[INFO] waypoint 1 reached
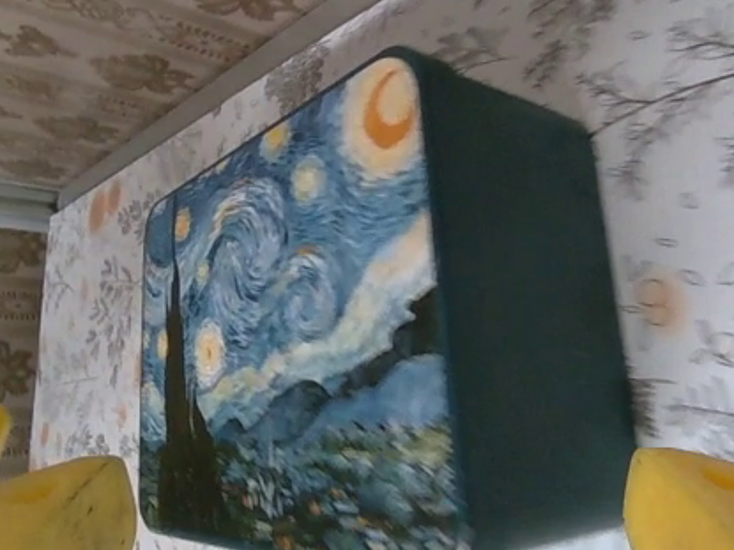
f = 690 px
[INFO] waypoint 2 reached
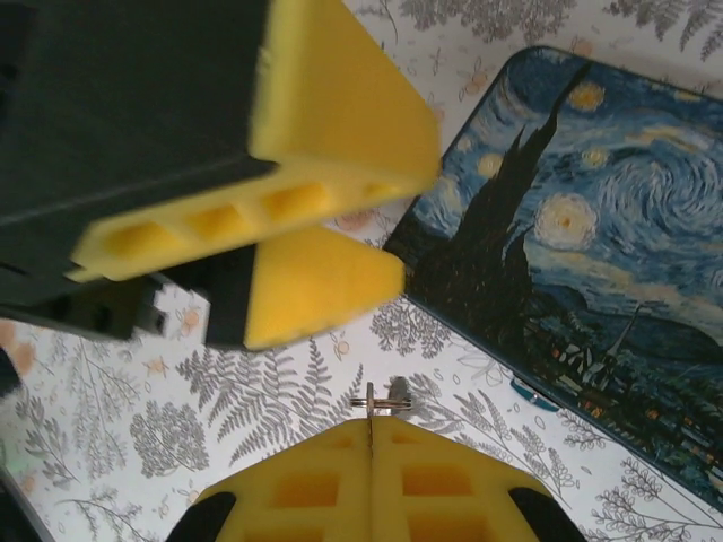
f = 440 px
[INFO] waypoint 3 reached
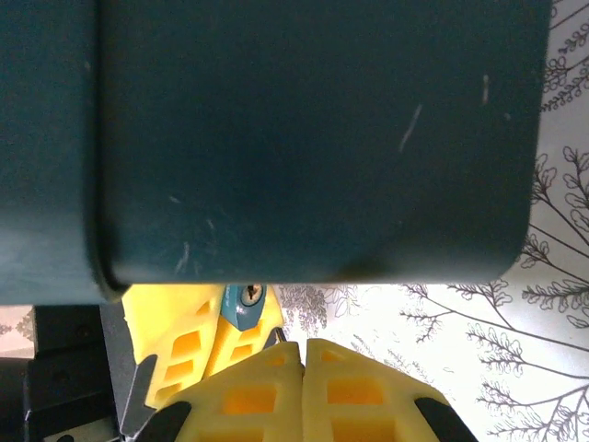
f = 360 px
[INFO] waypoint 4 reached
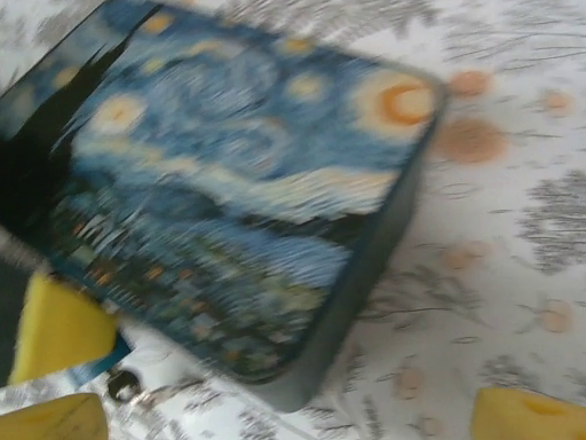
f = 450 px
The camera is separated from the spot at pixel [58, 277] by 155 mm.
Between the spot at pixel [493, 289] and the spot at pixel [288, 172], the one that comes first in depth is the spot at pixel [288, 172].
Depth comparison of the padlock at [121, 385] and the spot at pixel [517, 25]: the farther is the spot at pixel [517, 25].
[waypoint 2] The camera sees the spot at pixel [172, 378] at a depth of 320 mm.
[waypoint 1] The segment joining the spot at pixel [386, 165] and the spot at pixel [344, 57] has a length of 169 mm.
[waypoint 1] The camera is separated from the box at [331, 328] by 185 mm.
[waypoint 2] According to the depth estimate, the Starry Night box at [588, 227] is 171 mm from the camera.
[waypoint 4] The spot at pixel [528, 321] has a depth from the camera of 193 mm.
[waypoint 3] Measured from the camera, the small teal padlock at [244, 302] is 112 mm away.
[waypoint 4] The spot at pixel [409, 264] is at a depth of 214 mm.
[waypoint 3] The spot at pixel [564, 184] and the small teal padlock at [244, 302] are 91 mm apart.
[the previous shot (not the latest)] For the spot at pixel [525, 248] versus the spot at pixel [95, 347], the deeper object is the spot at pixel [95, 347].
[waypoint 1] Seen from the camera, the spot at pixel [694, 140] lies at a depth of 188 mm.
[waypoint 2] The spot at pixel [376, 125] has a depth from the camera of 68 mm.
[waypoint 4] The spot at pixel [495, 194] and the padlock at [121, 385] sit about 200 mm from each other.
